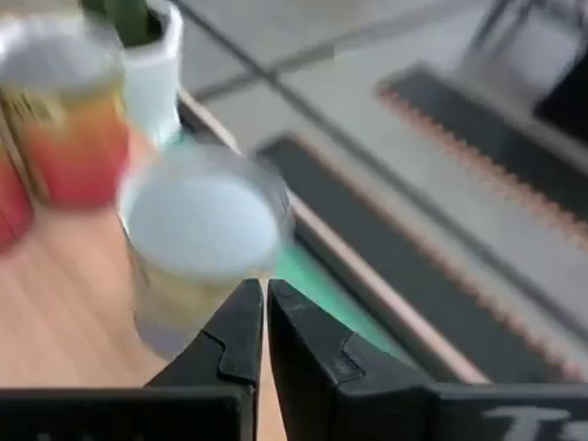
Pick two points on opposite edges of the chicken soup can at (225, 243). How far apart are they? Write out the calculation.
Physical size ~ 6.1 cm
Endpoints: (130, 258), (287, 234)
Apparent size = sqrt((287 - 130)**2 + (258 - 234)**2) = 159 px
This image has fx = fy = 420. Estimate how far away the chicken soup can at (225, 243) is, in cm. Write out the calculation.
Distance from the camera = focal length * physical size / apparent size = 420 * 6.1 / 159 = 16.1 cm
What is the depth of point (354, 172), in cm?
175.7
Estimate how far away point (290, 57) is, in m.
2.195
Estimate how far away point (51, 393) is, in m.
0.037
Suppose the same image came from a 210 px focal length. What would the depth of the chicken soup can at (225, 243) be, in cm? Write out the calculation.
Distance from the camera = focal length * physical size / apparent size = 210 * 6.1 / 159 = 8.1 cm
